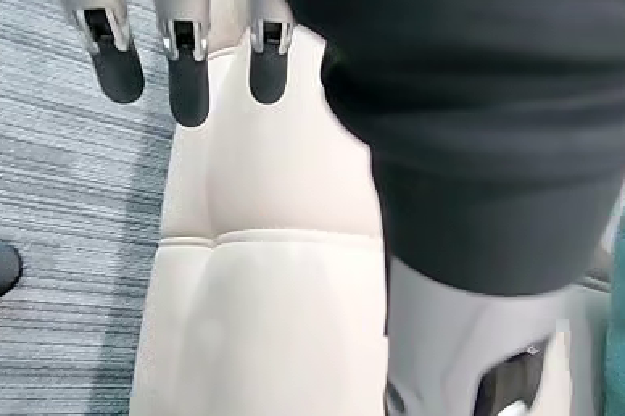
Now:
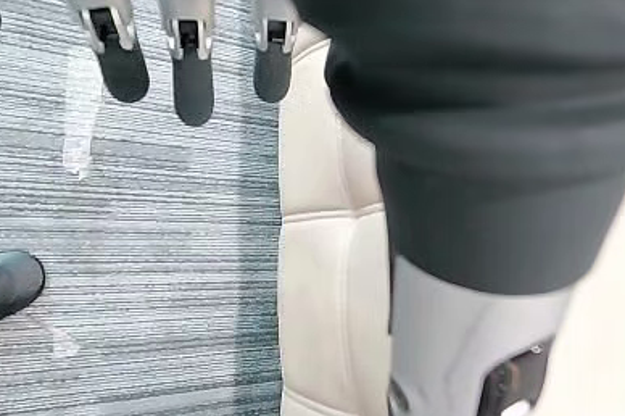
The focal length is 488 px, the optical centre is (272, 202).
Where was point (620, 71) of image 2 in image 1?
on the gripper
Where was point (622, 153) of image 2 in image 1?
on the gripper
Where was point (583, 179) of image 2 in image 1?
on the gripper
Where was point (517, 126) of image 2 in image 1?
on the gripper
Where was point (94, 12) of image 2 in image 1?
on the gripper
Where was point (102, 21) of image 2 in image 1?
on the gripper
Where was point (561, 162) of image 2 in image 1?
on the gripper
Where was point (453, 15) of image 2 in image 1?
on the gripper
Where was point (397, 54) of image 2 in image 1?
on the gripper
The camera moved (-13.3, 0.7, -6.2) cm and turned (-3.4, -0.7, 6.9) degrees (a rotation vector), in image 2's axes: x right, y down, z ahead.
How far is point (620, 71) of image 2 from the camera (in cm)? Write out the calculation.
Match in image 1: it moves with the camera, so can't triangulate
Depth by eye ≈ 5.1 cm
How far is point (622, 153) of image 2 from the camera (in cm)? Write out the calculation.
Match in image 1: it moves with the camera, so can't triangulate
Depth by eye ≈ 5.5 cm
